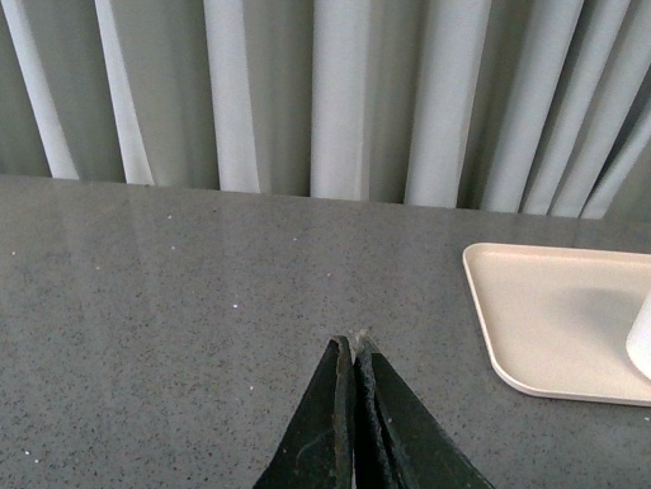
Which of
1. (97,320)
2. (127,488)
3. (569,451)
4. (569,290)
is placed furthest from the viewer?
(569,290)

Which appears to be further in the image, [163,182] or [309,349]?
[163,182]

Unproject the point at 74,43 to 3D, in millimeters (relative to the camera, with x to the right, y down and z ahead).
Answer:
(-318, -254, 624)

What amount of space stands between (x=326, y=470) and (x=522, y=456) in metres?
0.351

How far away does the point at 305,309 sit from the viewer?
492 mm

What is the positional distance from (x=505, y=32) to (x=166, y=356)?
0.510 m

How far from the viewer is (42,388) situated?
1.279 feet

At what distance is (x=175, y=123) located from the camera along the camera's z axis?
0.676 m

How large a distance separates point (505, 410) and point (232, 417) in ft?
0.690

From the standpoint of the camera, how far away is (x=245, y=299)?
1.643 feet

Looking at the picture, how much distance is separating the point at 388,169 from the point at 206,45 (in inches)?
11.30

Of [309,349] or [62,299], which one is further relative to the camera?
[62,299]

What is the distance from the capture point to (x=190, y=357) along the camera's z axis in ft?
1.403

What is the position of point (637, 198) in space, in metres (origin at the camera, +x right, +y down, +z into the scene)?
(0.416, -0.061, 0.691)

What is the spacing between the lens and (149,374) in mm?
408

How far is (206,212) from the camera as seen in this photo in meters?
0.649

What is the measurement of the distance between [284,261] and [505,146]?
12.56 inches

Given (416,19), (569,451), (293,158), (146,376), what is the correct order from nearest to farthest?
(569,451) → (146,376) → (416,19) → (293,158)

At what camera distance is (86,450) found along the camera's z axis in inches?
13.57

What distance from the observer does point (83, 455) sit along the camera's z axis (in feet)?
1.121

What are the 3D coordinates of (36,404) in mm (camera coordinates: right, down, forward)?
(-223, 123, 376)

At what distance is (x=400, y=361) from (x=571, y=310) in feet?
0.646

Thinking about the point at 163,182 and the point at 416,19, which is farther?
the point at 163,182
